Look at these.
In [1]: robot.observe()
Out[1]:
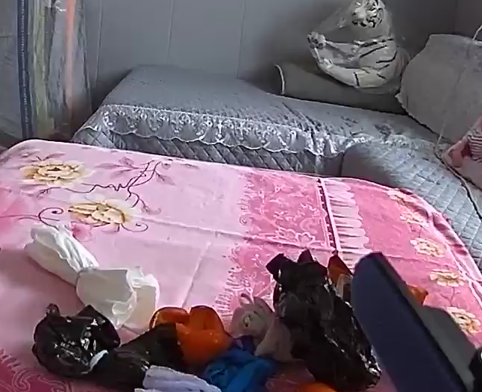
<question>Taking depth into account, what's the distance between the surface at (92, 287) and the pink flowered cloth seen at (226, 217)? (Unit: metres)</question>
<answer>It's about 0.27 m.</answer>
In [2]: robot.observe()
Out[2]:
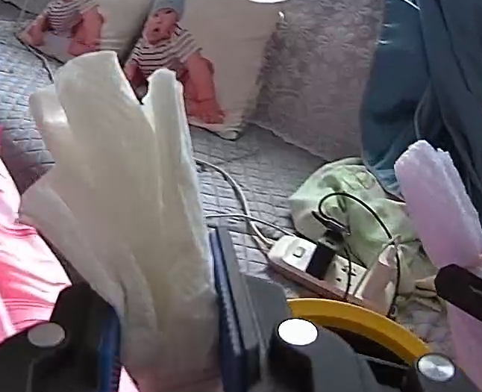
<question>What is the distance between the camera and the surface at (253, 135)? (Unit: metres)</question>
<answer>It's 1.11 m away.</answer>
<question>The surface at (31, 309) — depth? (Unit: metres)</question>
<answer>It's roughly 0.33 m from the lens.</answer>
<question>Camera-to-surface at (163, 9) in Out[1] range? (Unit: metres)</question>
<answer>Depth: 2.33 m.</answer>
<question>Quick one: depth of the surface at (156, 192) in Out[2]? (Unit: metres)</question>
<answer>Maybe 0.11 m.</answer>
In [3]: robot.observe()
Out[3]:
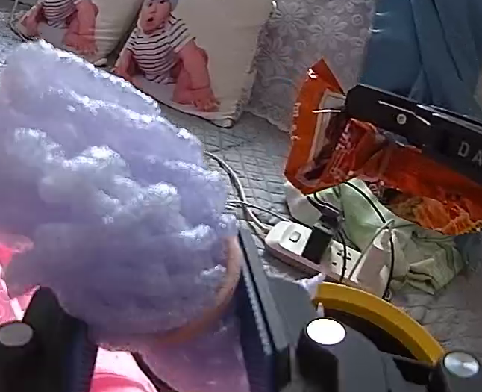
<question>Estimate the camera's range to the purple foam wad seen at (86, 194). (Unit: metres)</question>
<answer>Around 0.08 m.</answer>
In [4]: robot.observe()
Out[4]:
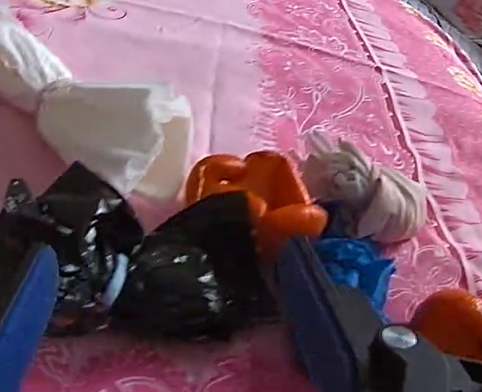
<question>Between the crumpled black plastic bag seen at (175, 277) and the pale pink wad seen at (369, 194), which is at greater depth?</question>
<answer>The pale pink wad is more distant.</answer>
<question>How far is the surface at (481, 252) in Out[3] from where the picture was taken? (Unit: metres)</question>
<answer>The camera is 0.85 m from the surface at (481, 252) in Out[3].</answer>
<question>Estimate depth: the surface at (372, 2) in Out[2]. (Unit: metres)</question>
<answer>It's 1.03 m away.</answer>
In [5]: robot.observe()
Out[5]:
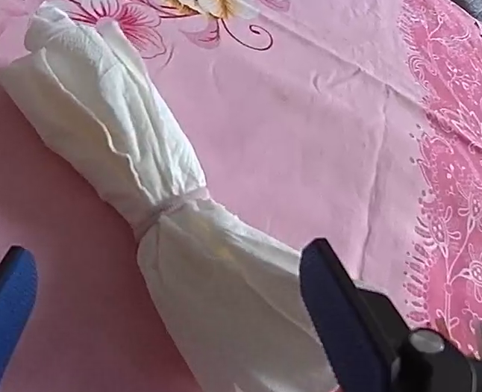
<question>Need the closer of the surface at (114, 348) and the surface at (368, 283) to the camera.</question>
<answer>The surface at (114, 348), I think.</answer>
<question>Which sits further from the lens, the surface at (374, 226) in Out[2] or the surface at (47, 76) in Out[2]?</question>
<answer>That would be the surface at (47, 76) in Out[2].</answer>
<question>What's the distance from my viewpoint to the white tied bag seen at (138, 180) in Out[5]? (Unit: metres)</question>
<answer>0.15 m from the camera.</answer>
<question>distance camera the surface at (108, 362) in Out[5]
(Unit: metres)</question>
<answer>About 0.14 m.</answer>
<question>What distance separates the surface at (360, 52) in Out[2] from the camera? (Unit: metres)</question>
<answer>Roughly 1.03 m from the viewpoint.</answer>
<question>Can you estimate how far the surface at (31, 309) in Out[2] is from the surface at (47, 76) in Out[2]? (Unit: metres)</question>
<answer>Around 0.91 m, point to point.</answer>
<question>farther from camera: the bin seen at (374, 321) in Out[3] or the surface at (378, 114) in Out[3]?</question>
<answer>It's the bin seen at (374, 321) in Out[3].</answer>
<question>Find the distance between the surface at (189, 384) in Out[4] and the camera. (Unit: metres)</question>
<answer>About 0.17 m from the camera.</answer>
